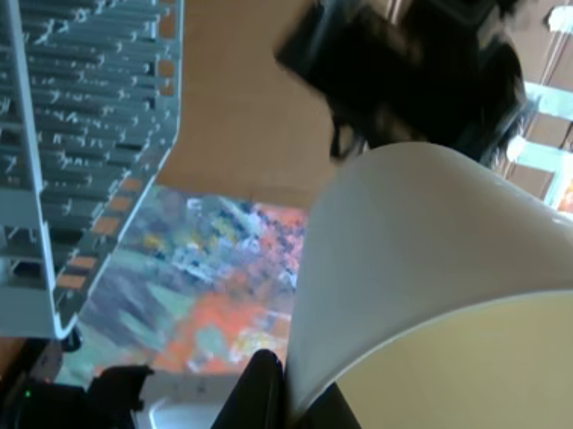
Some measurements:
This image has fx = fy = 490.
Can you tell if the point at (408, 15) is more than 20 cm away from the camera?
Yes
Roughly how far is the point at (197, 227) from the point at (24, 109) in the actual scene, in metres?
Somewhere around 0.757 m.
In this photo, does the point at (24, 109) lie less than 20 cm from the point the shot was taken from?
No
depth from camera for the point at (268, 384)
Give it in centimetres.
It's roughly 7.8 cm from the lens.
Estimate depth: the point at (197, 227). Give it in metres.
Around 1.075 m.
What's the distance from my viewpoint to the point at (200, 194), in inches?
I'd estimate 40.5 in.
